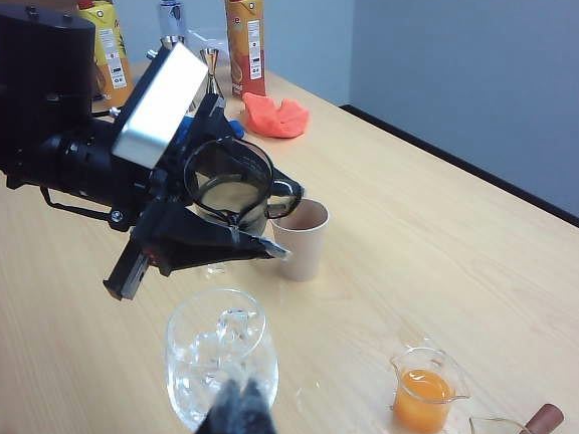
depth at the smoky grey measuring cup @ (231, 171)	12 in
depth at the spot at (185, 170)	11 in
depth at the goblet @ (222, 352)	12 in
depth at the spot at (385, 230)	27 in
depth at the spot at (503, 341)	21 in
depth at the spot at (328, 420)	18 in
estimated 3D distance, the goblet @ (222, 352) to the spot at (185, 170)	5 in
